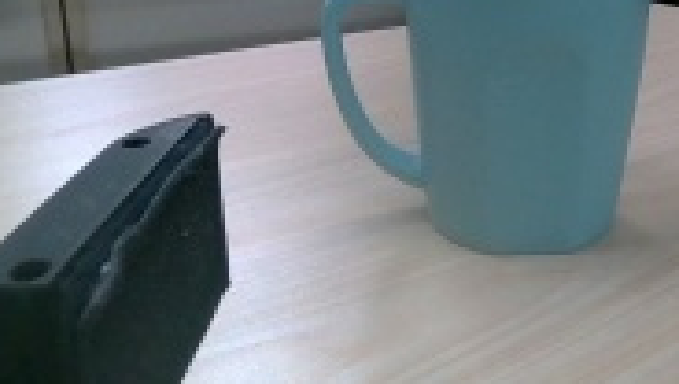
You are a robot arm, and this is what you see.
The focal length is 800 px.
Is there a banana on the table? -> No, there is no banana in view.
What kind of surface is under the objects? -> A light wood-grain tabletop.
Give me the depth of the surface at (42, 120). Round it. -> It's 44 centimetres away.
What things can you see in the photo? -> I can see a light blue mug, a light wood-grain table, and a dark gripper finger with two holes at the left edge.
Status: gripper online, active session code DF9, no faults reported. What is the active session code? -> It is DF9.
